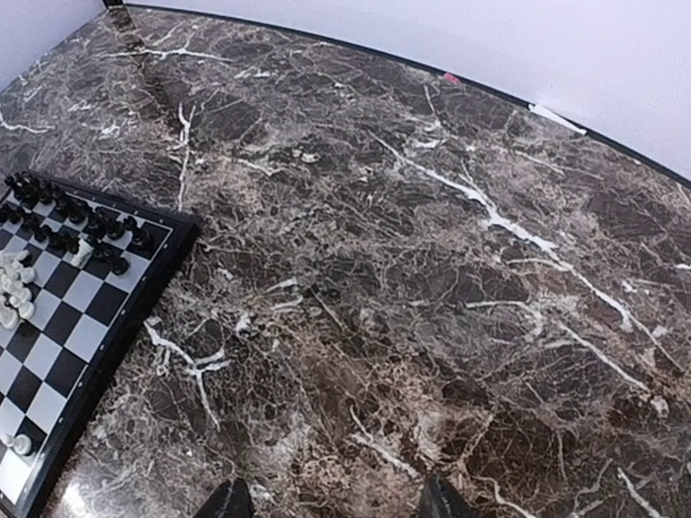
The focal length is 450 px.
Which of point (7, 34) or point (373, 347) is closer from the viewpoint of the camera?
point (373, 347)

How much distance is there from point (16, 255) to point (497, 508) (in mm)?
448

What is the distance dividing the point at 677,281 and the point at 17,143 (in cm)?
76.9

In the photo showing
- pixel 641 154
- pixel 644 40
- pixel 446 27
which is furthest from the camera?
pixel 446 27

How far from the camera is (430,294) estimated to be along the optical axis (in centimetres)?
31.4

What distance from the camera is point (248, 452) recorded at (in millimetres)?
267

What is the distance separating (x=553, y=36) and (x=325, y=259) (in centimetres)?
30.0

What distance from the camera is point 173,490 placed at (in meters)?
0.255

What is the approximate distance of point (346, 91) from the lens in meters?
0.447

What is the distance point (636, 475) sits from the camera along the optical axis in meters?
0.227

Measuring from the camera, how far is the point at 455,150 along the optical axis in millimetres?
386

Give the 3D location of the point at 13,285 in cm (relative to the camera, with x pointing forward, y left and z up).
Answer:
(33.2, 29.9, -2.2)

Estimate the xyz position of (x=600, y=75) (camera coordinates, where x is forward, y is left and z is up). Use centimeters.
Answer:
(35.9, -24.2, 17.5)

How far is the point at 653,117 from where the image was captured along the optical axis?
13.79 inches

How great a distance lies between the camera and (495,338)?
0.291 meters

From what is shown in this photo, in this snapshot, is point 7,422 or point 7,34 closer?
point 7,422

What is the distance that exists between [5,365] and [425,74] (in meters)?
0.492

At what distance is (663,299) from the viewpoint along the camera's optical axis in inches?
11.32

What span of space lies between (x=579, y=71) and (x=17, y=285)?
56.0 cm

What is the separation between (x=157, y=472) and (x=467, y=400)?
0.694 feet

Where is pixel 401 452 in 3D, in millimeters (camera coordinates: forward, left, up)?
(258, -35, -118)

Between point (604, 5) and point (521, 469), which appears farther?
point (604, 5)

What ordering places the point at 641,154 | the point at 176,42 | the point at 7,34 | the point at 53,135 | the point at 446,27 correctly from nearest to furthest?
the point at 641,154 → the point at 446,27 → the point at 53,135 → the point at 176,42 → the point at 7,34
